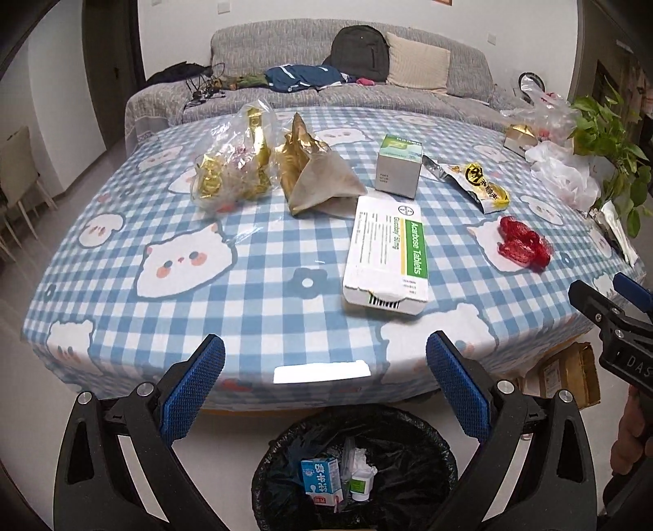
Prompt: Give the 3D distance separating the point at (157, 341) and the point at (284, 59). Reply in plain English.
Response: Looks like 160 cm.

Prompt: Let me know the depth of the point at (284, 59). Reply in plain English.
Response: Roughly 109 cm.

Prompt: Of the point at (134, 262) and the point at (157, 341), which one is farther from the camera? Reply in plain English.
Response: Farther: the point at (134, 262)

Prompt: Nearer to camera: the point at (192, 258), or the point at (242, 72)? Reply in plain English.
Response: The point at (192, 258) is nearer the lens.

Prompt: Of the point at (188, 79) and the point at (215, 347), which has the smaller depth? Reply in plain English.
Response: Looks like the point at (215, 347).

